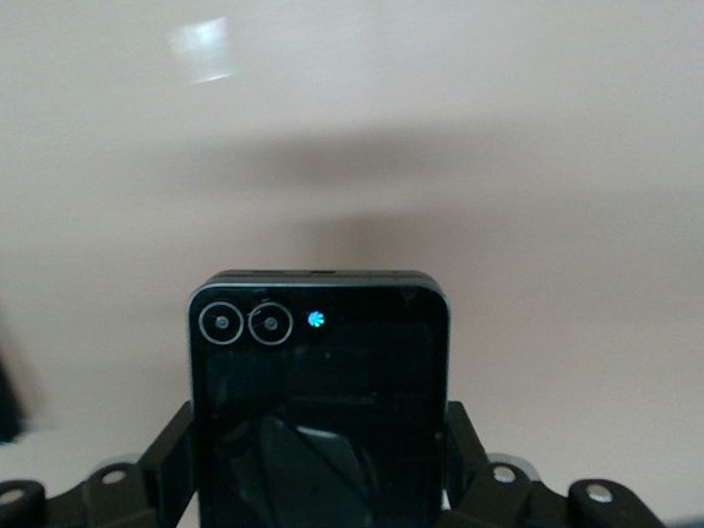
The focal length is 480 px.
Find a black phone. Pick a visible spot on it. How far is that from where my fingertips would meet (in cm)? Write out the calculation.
Where the fingertips would meet: pixel (322, 418), depth ≈ 16.4 cm
Black phone: pixel (320, 365), depth ≈ 13.2 cm
Forward = object depth − fingertip depth = 13.2 − 16.4 = -3.2 cm
Right of the fingertips ≈ 0.1 cm
Down from the fingertips ≈ -2.7 cm
Straight-line distance = √(forward² + right² + down²) = √((-3.2)² + 0.1² + (-2.7)²) = 4.2 cm
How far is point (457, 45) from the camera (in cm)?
25.4
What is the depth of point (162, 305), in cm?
29.9
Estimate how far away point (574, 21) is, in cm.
25.2
